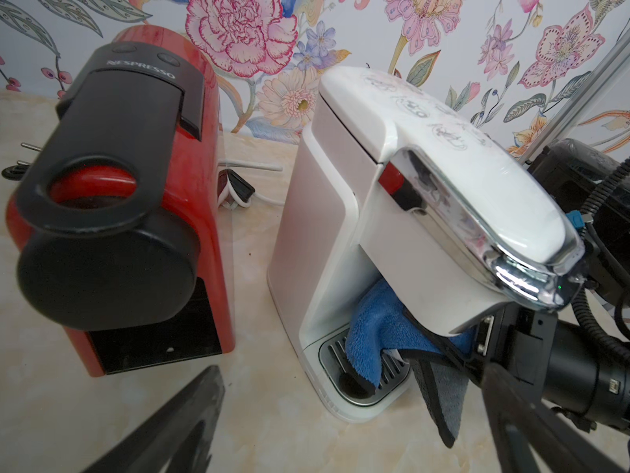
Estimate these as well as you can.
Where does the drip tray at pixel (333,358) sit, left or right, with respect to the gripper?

Left.

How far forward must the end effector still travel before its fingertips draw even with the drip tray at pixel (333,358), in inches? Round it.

5 inches.

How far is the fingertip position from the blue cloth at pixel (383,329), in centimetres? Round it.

14 centimetres.

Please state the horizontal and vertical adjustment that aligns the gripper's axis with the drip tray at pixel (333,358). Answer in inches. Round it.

Go 1 inch to the left and 5 inches down.

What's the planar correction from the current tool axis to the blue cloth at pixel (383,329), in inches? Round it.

Right: 1 inch / down: 3 inches.

